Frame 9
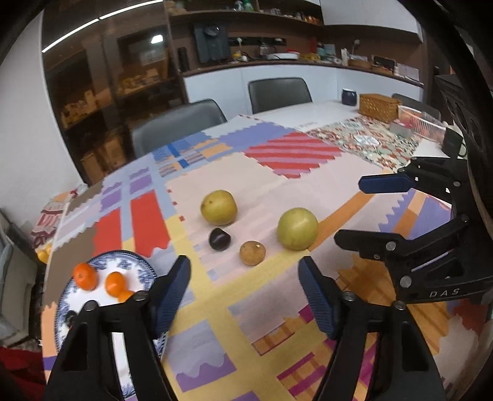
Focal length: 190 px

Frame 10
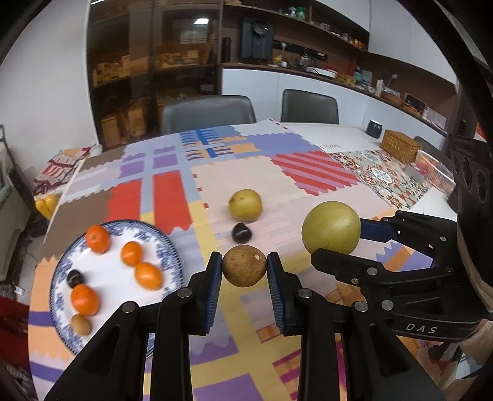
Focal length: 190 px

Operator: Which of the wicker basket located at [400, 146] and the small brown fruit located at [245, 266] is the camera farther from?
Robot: the wicker basket
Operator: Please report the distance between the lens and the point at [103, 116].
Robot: 88cm
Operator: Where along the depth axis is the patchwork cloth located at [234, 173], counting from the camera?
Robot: 39cm
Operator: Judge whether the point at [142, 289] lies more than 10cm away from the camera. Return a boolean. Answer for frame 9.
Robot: true
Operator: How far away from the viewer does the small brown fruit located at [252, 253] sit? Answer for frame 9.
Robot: 20cm
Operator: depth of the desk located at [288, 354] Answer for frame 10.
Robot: 15cm
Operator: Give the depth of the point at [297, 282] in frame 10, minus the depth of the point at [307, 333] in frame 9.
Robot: -5cm
